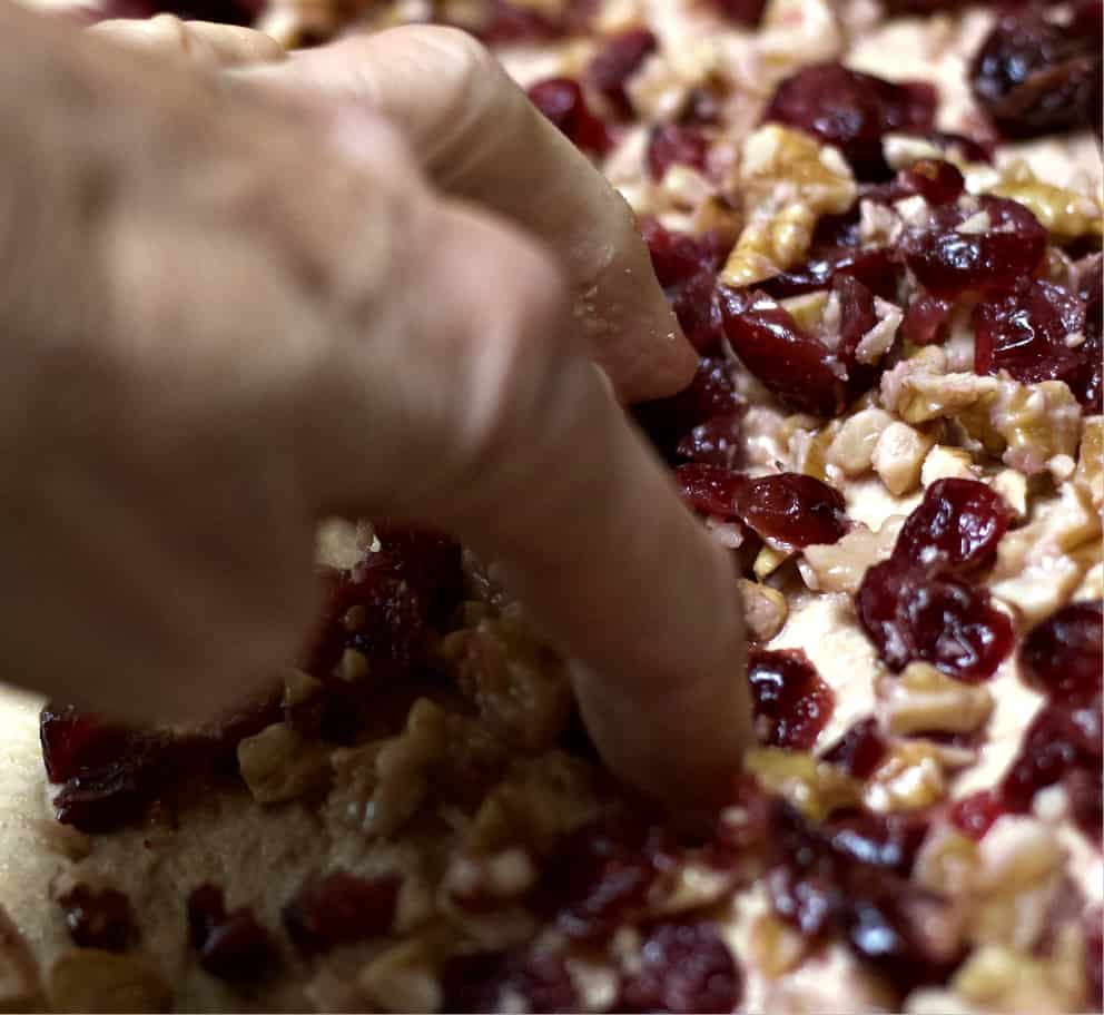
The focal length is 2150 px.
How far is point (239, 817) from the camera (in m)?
0.181
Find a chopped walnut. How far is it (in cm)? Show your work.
Pixel: (784, 200)
Edges: (745, 285), (812, 138)
Size in the image = sqrt((812 - 745)**2 + (285 - 138)**2) = 162 px
Actual size ~ 1.6 cm
Distance = focal length * actual size / size in the image = 2150 * 1.6 / 162 = 21.2 cm
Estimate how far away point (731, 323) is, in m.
0.201
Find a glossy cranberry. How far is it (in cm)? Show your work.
Pixel: (853, 110)
Edges: (772, 99), (933, 124)
Size in the image = sqrt((933 - 772)**2 + (124 - 99)**2) = 163 px
Actual size ~ 1.7 cm
Distance = focal length * actual size / size in the image = 2150 * 1.7 / 163 = 22.4 cm
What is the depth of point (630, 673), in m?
0.161
